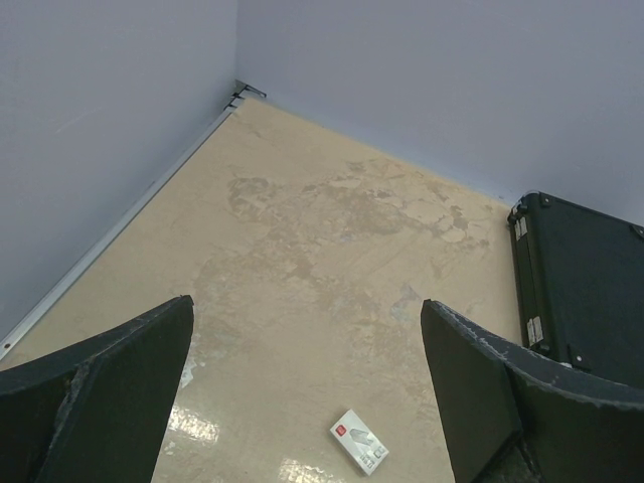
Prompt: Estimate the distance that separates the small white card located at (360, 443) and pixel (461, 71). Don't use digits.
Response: fifty centimetres

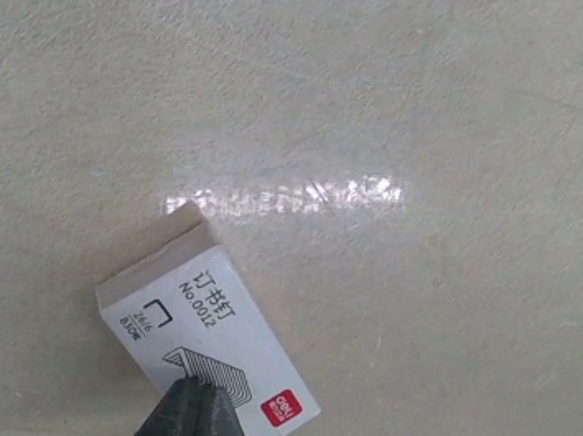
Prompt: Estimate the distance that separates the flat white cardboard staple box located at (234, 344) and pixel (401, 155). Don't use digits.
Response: six centimetres

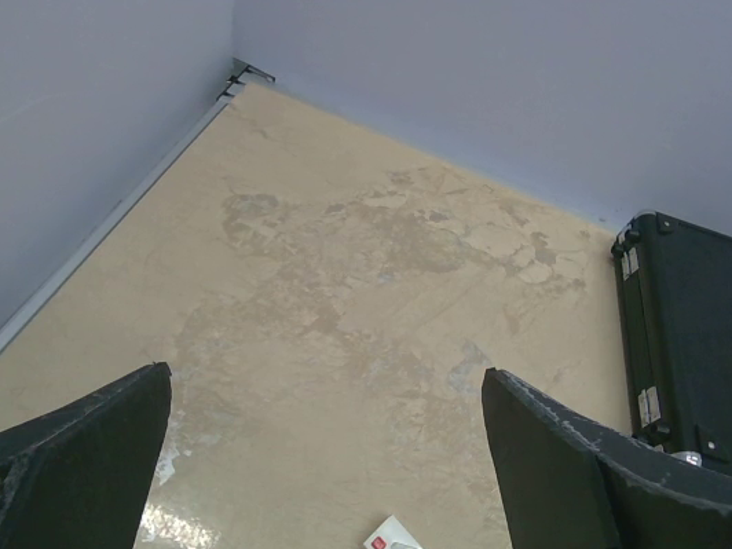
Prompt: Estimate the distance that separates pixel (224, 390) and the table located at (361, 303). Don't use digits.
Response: fifteen centimetres

